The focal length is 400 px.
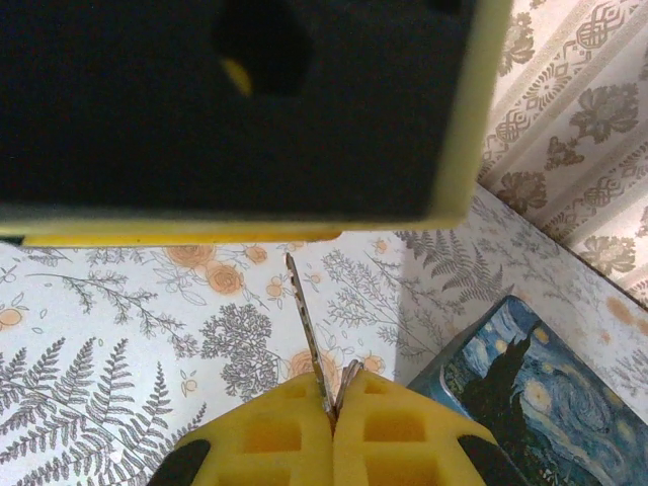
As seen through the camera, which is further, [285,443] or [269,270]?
[269,270]

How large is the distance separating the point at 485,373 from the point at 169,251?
0.26m

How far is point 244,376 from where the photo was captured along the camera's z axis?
29.0cm

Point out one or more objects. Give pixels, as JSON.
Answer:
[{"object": "key", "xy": [309, 324]}]

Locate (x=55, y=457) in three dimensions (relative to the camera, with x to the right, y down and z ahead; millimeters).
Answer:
(-156, 123, 225)

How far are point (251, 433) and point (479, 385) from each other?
0.785 feet

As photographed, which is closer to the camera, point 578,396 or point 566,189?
point 578,396

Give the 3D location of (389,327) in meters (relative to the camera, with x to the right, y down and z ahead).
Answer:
(0.057, 0.078, 0.363)

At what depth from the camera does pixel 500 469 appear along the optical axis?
55 mm

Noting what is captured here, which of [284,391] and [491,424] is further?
[491,424]

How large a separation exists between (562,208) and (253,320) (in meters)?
0.46

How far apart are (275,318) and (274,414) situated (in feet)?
0.85

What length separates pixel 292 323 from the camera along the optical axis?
1.082 feet

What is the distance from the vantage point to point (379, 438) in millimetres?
70

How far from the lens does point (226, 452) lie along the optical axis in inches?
2.38

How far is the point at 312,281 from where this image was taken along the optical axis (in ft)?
1.19

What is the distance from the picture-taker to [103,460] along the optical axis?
0.23 meters

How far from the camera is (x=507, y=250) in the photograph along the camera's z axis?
19.66 inches
